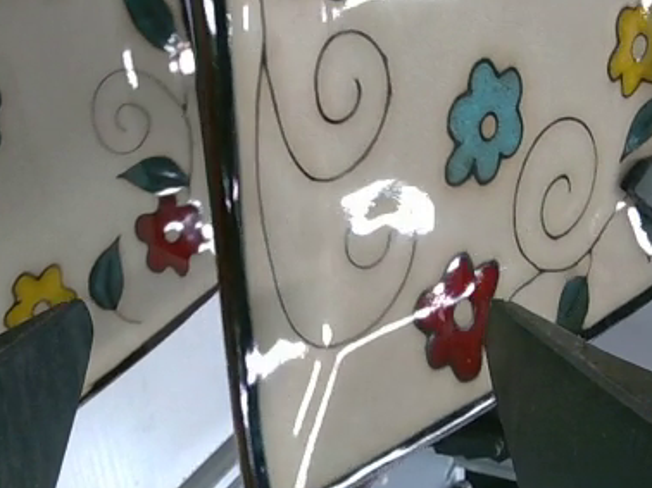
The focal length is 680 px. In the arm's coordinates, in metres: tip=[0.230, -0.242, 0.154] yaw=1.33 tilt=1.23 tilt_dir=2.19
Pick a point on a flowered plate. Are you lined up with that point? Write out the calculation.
Flowered plate: at (454, 12)
Spot straight below the gripper: (277, 315)
Gap right in the picture ≈ 0.038 m
Gap up in the picture ≈ 0.070 m
Picture right, in the arm's axes = (cos(yaw), sin(yaw)) = (cos(1.33), sin(1.33)) = (0.238, 0.971)
Picture up, in the arm's axes = (-sin(yaw), cos(yaw)) = (-0.971, 0.238)
Move = gap right · picture right + gap up · picture up = 0.038 · (0.238, 0.971) + 0.070 · (-0.971, 0.238) = (-0.059, 0.054) m
New position = tip + move = (0.230, -0.242) + (-0.059, 0.054) = (0.171, -0.188) m
Distance to move = √((-0.059)² + 0.054²) = 0.080 m
Lined up (within 0.02 m)? 0.080 ≥ 0.02, so no
